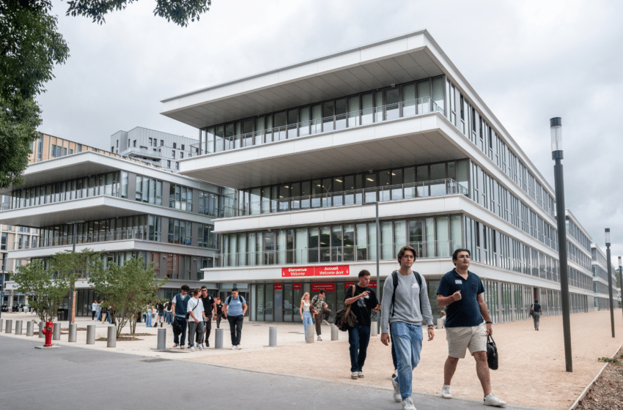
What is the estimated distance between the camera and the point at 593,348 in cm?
1614

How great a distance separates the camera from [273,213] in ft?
125

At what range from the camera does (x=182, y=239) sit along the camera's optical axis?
52625mm

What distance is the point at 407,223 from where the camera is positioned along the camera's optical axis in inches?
1303

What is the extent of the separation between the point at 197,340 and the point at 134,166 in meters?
36.6

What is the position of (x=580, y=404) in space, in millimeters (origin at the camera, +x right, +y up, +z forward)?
(3608, -2683, 7473)

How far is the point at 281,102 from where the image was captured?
121 ft

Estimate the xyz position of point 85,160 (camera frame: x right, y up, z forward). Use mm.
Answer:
(-18723, 3672, 46062)

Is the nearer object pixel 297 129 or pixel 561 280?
pixel 561 280

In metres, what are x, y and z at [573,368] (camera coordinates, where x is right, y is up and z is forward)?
(5.27, -3.29, 11.18)

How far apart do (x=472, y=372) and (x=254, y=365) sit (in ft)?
14.4

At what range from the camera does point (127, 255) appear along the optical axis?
1937 inches

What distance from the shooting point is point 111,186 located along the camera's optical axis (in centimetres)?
4872

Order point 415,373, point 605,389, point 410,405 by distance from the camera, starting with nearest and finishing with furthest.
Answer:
1. point 410,405
2. point 605,389
3. point 415,373

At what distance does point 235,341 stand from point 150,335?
8759 mm

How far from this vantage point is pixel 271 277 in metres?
37.1

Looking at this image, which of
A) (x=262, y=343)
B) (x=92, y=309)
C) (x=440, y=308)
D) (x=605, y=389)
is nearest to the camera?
(x=605, y=389)

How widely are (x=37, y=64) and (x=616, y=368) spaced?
42.1 ft

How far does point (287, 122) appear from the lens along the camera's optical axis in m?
37.8

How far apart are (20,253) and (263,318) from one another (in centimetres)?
3221

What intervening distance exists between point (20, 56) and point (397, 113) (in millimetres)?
25191

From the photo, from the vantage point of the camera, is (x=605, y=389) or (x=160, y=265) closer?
(x=605, y=389)

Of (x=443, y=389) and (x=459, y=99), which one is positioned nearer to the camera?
(x=443, y=389)
